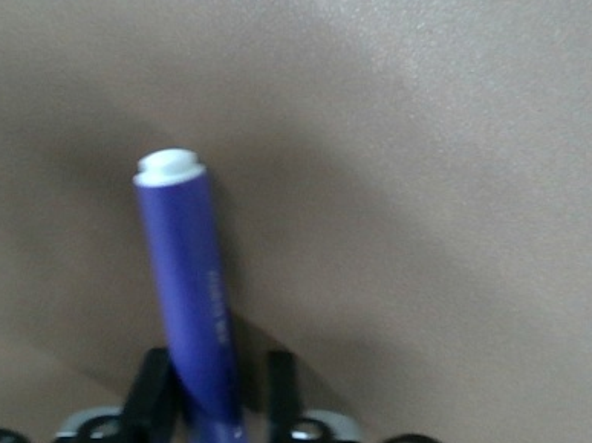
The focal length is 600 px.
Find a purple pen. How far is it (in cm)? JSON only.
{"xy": [173, 179], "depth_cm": 12.6}
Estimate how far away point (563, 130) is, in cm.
13.8
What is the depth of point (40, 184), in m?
0.142
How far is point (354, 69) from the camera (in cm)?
13.5
